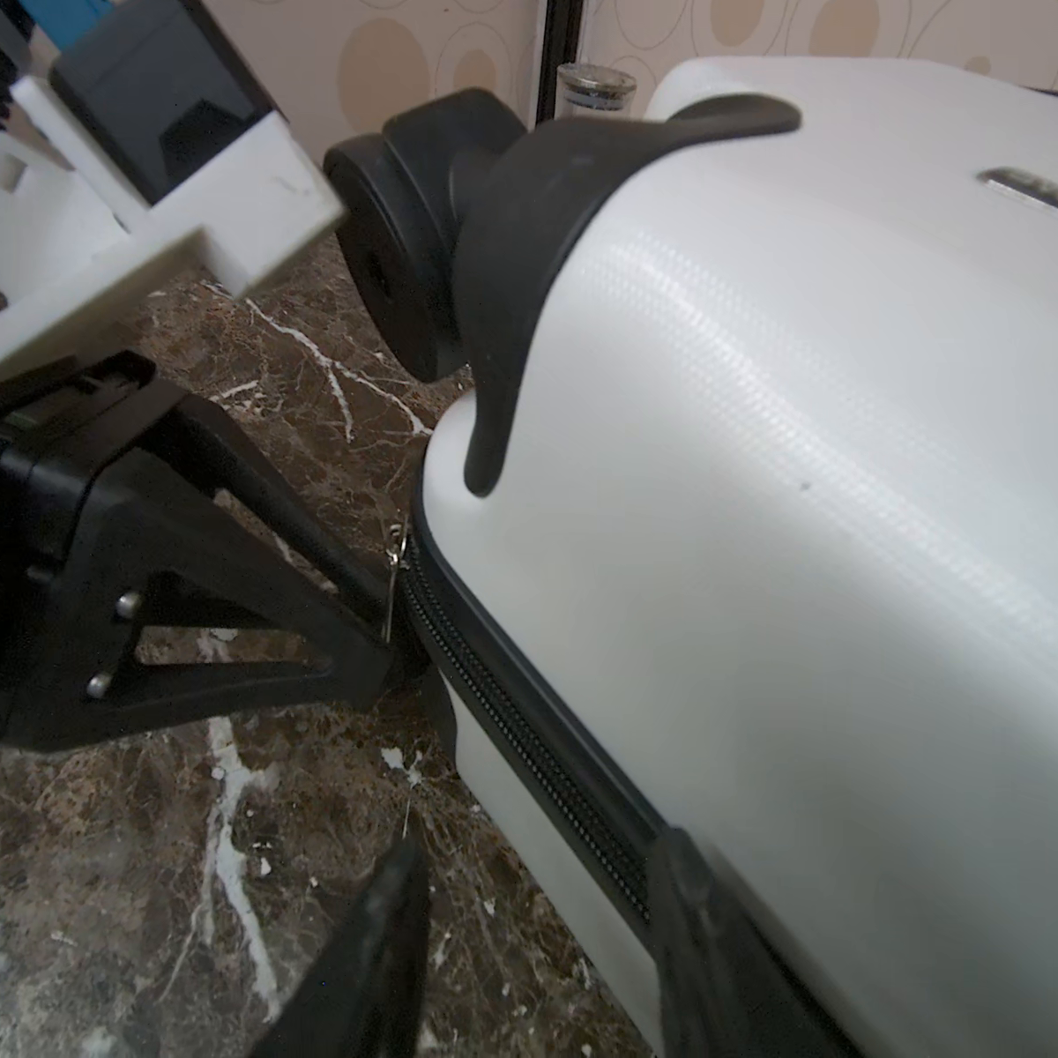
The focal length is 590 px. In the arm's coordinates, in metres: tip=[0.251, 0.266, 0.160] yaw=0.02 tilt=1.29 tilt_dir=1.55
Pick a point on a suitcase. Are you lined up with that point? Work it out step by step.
Suitcase: pixel (896, 560)
Spot straight below the gripper: (480, 1040)
Offset right in the picture ~ 0.033 m
Offset up in the picture ~ 0.013 m
Picture right, in the arm's axes = (cos(yaw), sin(yaw)) = (cos(0.02), sin(0.02)) = (1.000, 0.020)
Picture up, in the arm's axes = (-sin(yaw), cos(yaw)) = (-0.020, 1.000)
Move = offset right * picture right + offset up * picture up = 0.033 * (1.000, 0.020) + 0.013 * (-0.020, 1.000) = (0.033, 0.014) m
Goal = tip + move = (0.251, 0.266) + (0.033, 0.014) = (0.284, 0.280) m
Length of the move = sqrt(0.033**2 + 0.014**2) = 0.036 m
Lined up (within 0.02 m)? 0.036 >= 0.02, so no
